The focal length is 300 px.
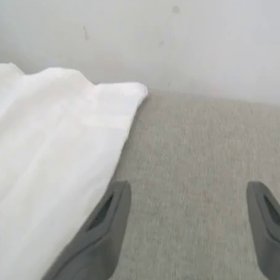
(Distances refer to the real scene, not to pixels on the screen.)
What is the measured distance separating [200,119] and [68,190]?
0.444 feet

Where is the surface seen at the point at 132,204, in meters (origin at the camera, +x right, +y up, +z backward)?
(-0.004, -0.043, -0.199)

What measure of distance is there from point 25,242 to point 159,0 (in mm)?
334

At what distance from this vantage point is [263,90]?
1.482 feet

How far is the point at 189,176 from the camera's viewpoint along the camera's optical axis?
0.218 metres

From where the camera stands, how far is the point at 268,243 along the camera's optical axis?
3.06 inches

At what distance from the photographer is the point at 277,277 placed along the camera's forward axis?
0.074 meters

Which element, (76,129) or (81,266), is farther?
(76,129)

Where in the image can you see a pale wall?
(229, 5)

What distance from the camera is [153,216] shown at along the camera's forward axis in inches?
7.54

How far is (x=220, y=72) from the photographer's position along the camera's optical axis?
447 millimetres

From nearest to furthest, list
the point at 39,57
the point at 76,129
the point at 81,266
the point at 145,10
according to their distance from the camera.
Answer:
the point at 81,266 < the point at 76,129 < the point at 145,10 < the point at 39,57

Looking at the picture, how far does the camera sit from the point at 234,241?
0.578ft

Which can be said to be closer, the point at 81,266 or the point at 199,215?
the point at 81,266

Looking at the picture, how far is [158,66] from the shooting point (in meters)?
0.466

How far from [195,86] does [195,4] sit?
0.126m

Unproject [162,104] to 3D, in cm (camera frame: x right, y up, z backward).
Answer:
(2.3, 3.5, -29.6)

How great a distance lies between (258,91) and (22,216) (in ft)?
1.269
